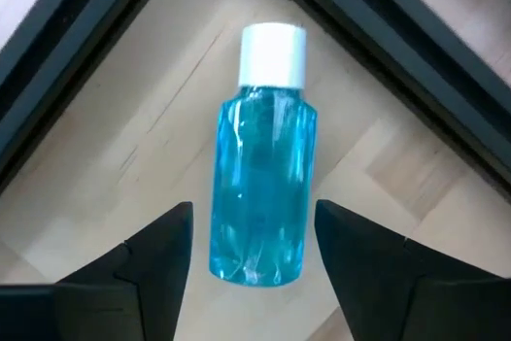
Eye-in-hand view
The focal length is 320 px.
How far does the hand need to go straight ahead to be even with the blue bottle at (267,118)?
9 millimeters
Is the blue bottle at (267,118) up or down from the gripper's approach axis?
up
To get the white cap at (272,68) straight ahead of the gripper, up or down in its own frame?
up
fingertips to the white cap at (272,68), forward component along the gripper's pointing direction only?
15 millimeters
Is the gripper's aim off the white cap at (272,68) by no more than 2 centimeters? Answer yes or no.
no
